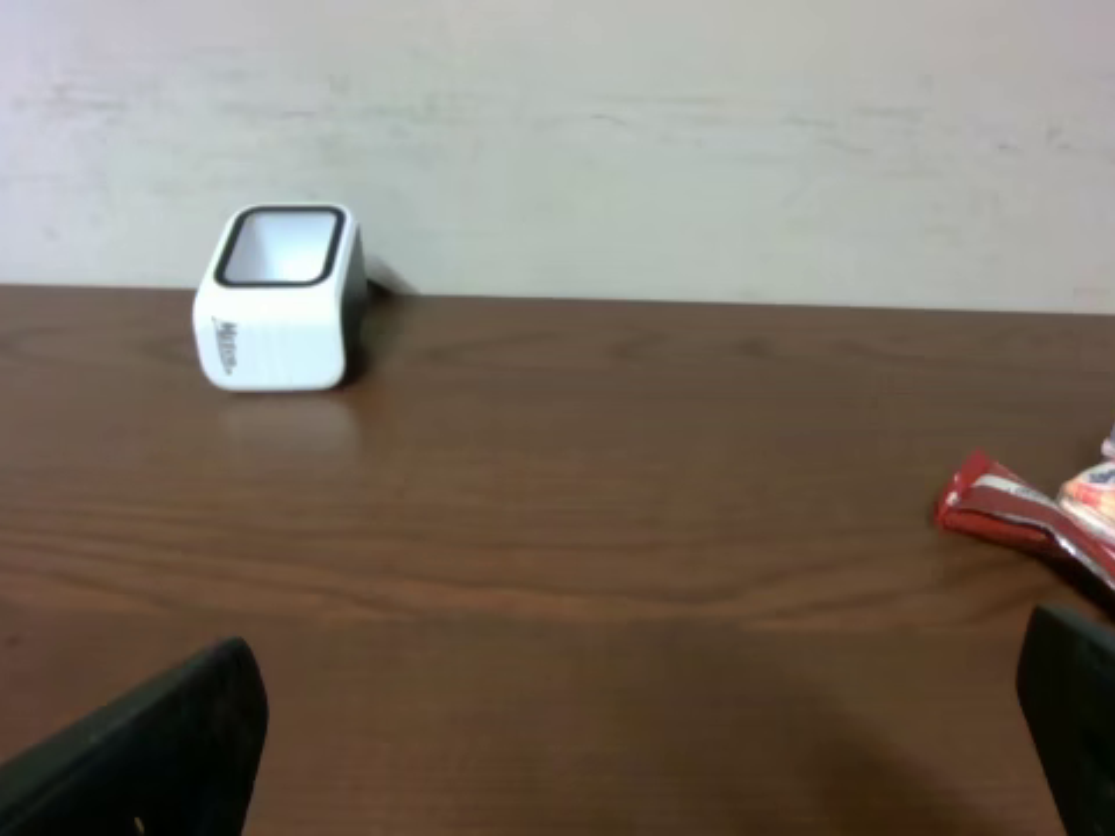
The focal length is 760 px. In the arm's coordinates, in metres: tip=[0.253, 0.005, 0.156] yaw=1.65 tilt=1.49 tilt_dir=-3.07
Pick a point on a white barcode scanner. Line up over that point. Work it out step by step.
White barcode scanner: pixel (284, 289)
Going straight down, the gripper lands: below the picture
Error right in the picture ~ -0.202 m
Error up in the picture ~ 0.367 m
Picture right, in the arm's axes = (cos(yaw), sin(yaw)) = (cos(1.65), sin(1.65)) = (-0.079, 0.997)
Picture up, in the arm's axes = (-sin(yaw), cos(yaw)) = (-0.997, -0.079)
Move = error right * picture right + error up * picture up = -0.202 * (-0.079, 0.997) + 0.367 * (-0.997, -0.079) = (-0.350, -0.230) m
Target = tip + move = (0.253, 0.005) + (-0.350, -0.230) = (-0.097, -0.225) m
Distance to move = sqrt((-0.350)**2 + (-0.230)**2) = 0.419 m
Lined up before the move (within 0.02 m)? 0.419 >= 0.02, so no
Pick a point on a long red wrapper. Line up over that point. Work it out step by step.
Long red wrapper: pixel (995, 509)
Going straight down, the gripper lands: below the picture
Error right in the picture ~ 0.183 m
Error up in the picture ~ 0.226 m
Picture right, in the arm's axes = (cos(yaw), sin(yaw)) = (cos(1.65), sin(1.65)) = (-0.079, 0.997)
Picture up, in the arm's axes = (-sin(yaw), cos(yaw)) = (-0.997, -0.079)
Move = error right * picture right + error up * picture up = 0.183 * (-0.079, 0.997) + 0.226 * (-0.997, -0.079) = (-0.240, 0.165) m
Target = tip + move = (0.253, 0.005) + (-0.240, 0.165) = (0.013, 0.170) m
Distance to move = sqrt((-0.240)**2 + 0.165**2) = 0.291 m
Lined up before the move (within 0.02 m)? 0.291 >= 0.02, so no
